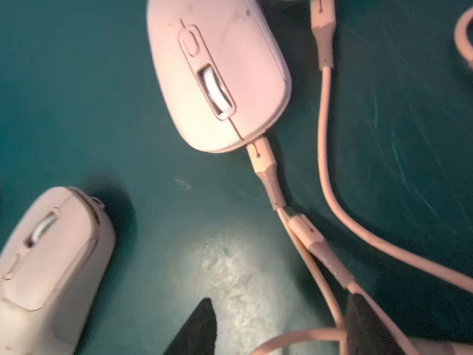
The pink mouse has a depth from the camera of 113 millimetres.
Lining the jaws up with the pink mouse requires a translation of 25 millimetres left and 77 millimetres up.
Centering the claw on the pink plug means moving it 21 millimetres right and 85 millimetres up.
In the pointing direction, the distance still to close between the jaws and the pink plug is 72 millimetres.
